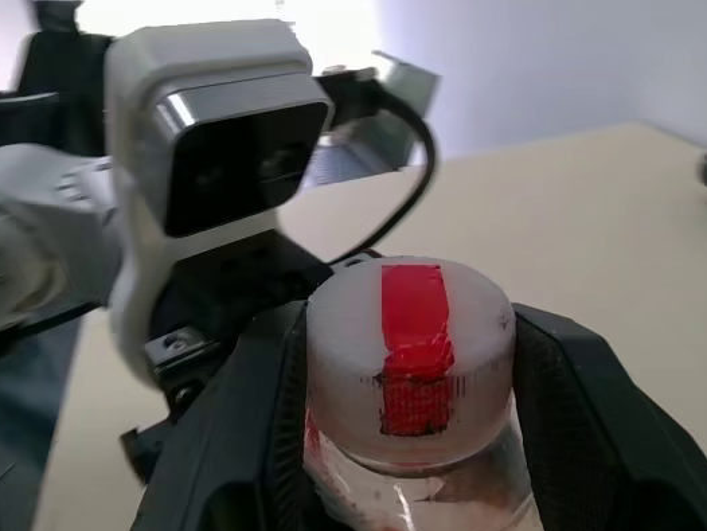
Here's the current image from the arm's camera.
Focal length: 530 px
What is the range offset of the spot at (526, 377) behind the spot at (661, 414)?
2cm
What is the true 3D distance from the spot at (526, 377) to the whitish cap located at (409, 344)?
2cm
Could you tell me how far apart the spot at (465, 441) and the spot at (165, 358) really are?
8cm
